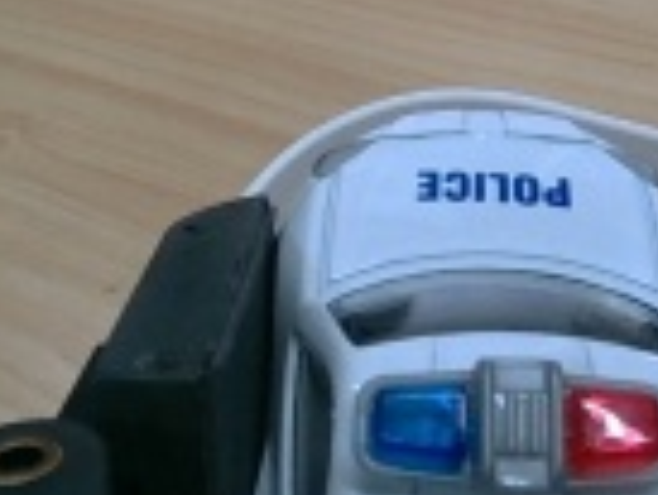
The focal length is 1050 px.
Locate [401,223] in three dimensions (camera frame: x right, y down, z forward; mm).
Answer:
(6, -2, 91)

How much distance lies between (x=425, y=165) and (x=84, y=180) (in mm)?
288

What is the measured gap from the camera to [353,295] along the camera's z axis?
87 millimetres

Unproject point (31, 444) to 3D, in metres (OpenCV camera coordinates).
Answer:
(-0.020, 0.013, 0.071)

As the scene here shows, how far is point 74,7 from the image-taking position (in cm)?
41.9

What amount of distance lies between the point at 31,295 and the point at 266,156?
0.09 meters

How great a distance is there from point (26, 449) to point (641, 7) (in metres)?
0.34

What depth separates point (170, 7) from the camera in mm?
410

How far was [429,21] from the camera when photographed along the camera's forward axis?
384 millimetres

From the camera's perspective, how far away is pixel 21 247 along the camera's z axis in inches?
14.01

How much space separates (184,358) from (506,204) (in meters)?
0.03

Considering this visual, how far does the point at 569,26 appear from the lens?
372 millimetres

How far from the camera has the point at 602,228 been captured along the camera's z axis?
0.295ft

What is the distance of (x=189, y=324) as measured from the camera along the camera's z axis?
0.08 m

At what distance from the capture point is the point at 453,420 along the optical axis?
0.08 meters

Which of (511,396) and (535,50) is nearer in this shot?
(511,396)

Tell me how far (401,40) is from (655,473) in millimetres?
317

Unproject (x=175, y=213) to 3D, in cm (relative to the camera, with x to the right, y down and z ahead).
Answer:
(-5.1, -1.1, 35.3)

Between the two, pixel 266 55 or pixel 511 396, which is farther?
pixel 266 55

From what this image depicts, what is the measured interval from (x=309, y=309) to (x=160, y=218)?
27.1cm
